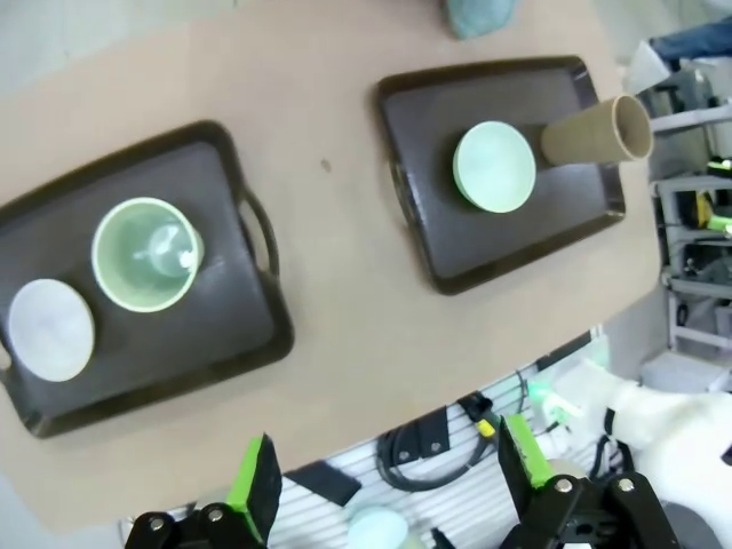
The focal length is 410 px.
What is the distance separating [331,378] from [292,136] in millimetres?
314

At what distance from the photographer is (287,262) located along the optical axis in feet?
1.641

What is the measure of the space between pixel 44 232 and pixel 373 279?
419mm

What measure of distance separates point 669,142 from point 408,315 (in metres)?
2.228

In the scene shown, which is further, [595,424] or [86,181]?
[595,424]

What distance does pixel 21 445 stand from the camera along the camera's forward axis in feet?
1.261

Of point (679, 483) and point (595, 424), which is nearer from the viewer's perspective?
point (679, 483)

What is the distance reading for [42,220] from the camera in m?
0.376

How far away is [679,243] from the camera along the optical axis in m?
1.804

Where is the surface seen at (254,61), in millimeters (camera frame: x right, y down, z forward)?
(-129, -273, 450)

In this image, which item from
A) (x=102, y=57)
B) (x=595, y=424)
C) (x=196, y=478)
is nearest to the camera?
(x=102, y=57)

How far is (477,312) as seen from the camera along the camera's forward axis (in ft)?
2.039

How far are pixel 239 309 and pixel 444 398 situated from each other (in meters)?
0.340

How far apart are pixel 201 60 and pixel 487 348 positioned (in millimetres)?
584

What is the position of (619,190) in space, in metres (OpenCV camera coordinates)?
(0.473, -0.169, 0.641)

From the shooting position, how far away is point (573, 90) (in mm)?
616

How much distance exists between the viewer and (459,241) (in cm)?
57.2

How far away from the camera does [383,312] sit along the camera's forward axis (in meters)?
0.558

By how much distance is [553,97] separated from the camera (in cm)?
60.6

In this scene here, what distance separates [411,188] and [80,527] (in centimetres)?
67.8

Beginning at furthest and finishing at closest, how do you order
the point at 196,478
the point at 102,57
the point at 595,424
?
1. the point at 595,424
2. the point at 196,478
3. the point at 102,57

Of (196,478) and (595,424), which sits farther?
(595,424)

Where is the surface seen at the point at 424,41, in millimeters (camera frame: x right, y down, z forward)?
(96, -353, 533)
